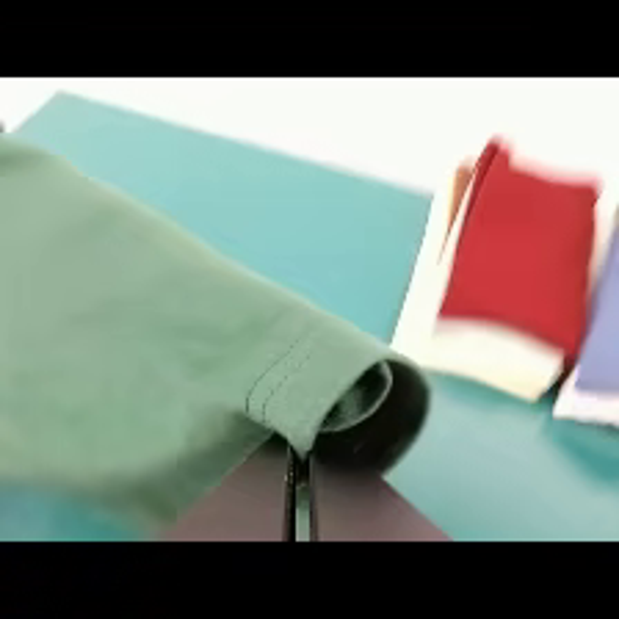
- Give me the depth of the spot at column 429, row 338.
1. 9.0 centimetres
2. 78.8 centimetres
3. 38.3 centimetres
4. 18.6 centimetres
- 2
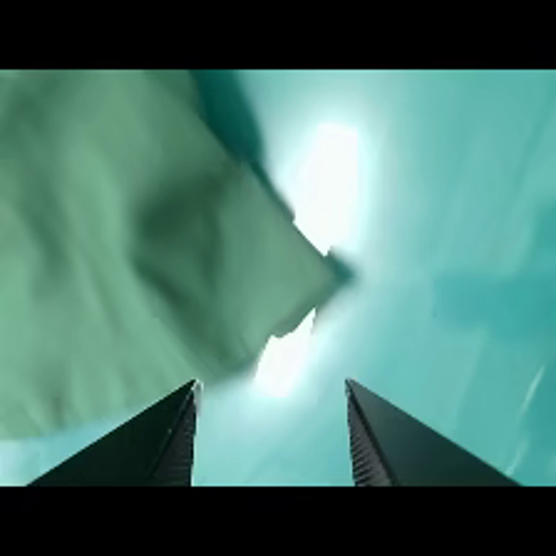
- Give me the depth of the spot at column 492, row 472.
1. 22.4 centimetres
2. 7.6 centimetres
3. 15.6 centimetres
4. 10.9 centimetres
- 4
